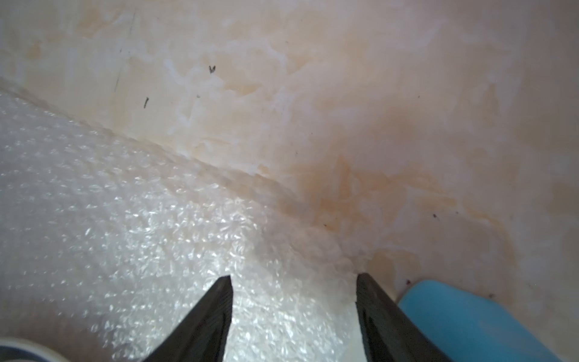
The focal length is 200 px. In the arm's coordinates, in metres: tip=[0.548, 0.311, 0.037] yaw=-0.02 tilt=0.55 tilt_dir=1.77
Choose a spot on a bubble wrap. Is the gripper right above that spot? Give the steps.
Bubble wrap: pixel (125, 228)
Going straight down, the gripper lands at: (295, 278)
Gap right in the picture ≈ -0.110 m
Gap up in the picture ≈ 0.023 m
Picture right, in the arm's axes = (cos(yaw), sin(yaw)) = (cos(-0.02), sin(-0.02)) = (1.000, -0.020)
Picture up, in the arm's axes = (-sin(yaw), cos(yaw)) = (0.020, 1.000)
Move = gap right · picture right + gap up · picture up = -0.110 · (1.000, -0.020) + 0.023 · (0.020, 1.000) = (-0.110, 0.025) m
New position = tip + move = (0.548, 0.311) + (-0.110, 0.025) = (0.438, 0.336) m
Length of the move = √((-0.110)² + 0.025²) = 0.113 m
Lined up (within 0.02 m)? 0.113 ≥ 0.02, so no
